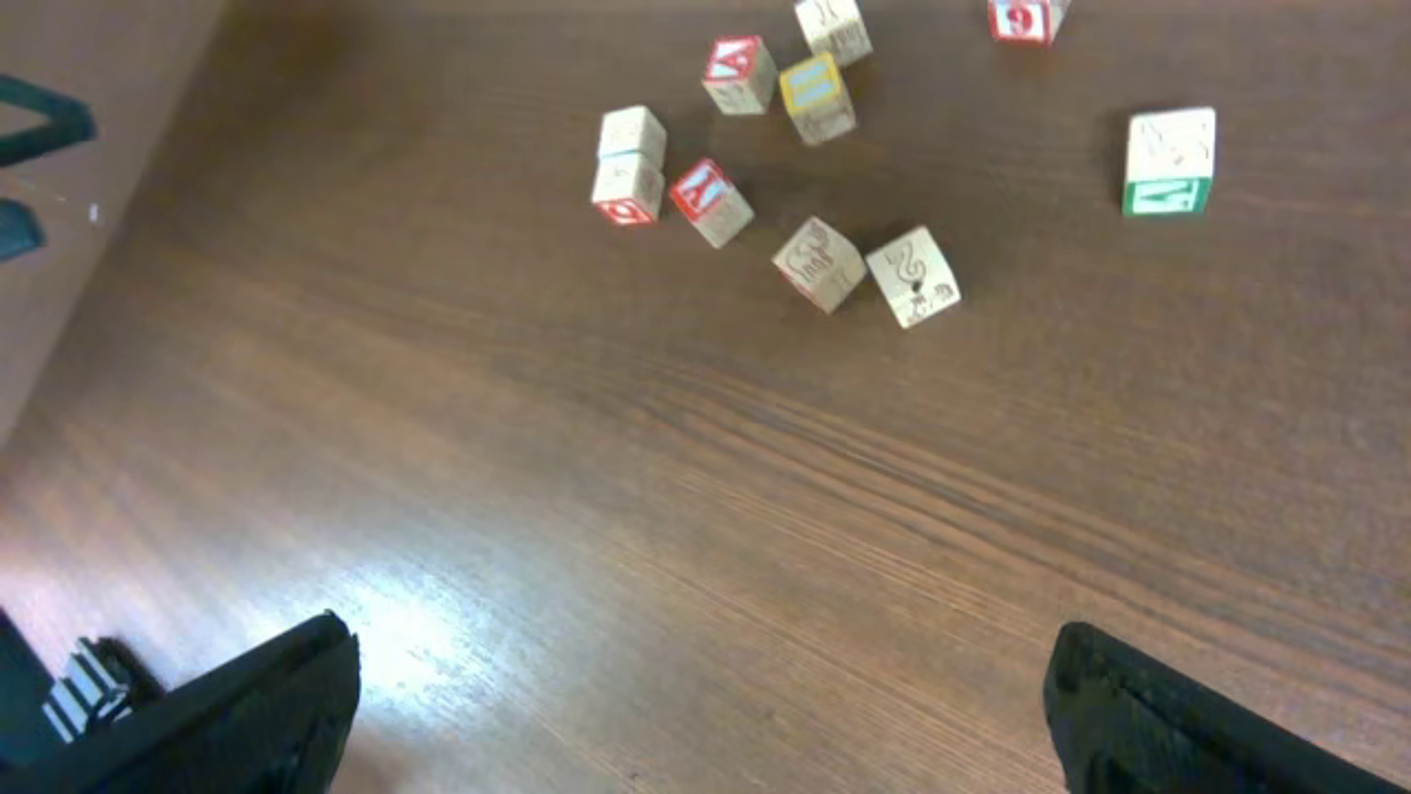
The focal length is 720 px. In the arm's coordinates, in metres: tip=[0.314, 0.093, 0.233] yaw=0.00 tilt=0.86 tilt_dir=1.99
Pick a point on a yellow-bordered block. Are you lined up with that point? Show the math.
Yellow-bordered block: pixel (810, 84)
Spot straight below the gripper: (948, 649)
Offset right in the picture: about -0.036 m
Offset up in the picture: about 0.283 m
Picture right, in the arm's axes = (cos(yaw), sin(yaw)) = (cos(0.00), sin(0.00)) = (1.000, 0.000)
Picture up, in the arm's axes = (-sin(yaw), cos(yaw)) = (0.000, 1.000)
Move = offset right * picture right + offset up * picture up = -0.036 * (1.000, 0.000) + 0.283 * (0.000, 1.000) = (-0.036, 0.283) m
Target = tip + move = (0.314, 0.093) + (-0.036, 0.283) = (0.278, 0.376) m
Length of the move = sqrt((-0.036)^2 + 0.283^2) = 0.285 m
Lined up (within 0.02 m)? 0.285 >= 0.02, so no
